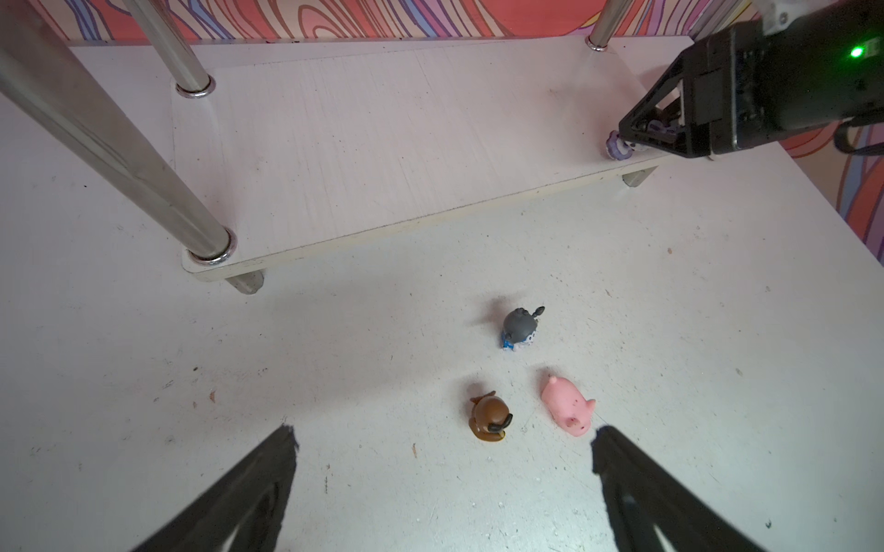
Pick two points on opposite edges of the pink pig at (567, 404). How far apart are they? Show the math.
Physical size ≈ 3.1 cm
Opposite edges: (555, 421), (579, 390)
Size in pixels = √((579 - 555)² + (421 - 390)²) = 39 px
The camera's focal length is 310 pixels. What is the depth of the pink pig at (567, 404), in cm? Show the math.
Depth = focal length · physical size / size in pixels = 310 · 3.1 / 39 = 24.6 cm
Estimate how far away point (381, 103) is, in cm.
30.4
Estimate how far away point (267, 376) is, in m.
0.255
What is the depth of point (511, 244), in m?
0.342
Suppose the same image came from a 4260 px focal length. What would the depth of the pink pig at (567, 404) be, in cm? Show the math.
Depth = focal length · physical size / size in pixels = 4260 · 3.1 / 39 = 338.6 cm
